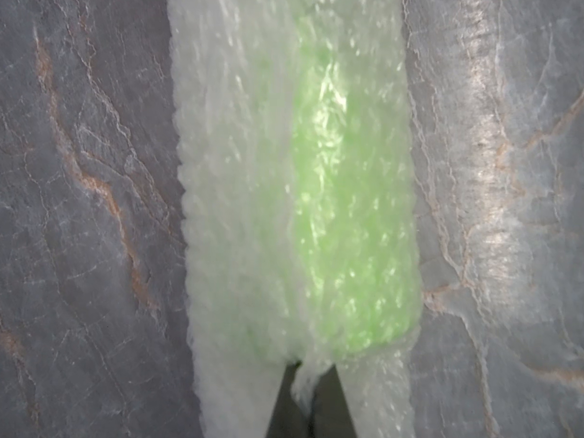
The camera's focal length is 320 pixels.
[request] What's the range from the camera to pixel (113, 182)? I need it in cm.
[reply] About 19 cm.
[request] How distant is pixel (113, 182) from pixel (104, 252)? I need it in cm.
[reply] Close to 4 cm.
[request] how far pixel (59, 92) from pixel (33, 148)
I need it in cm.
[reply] 4 cm or so.
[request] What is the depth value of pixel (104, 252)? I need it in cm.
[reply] Looks like 20 cm.
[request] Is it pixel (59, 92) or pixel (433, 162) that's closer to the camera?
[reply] Pixel (433, 162), I think.
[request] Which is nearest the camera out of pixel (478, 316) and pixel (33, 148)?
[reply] Pixel (478, 316) is closer to the camera.
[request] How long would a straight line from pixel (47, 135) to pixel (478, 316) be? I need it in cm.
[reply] roughly 26 cm
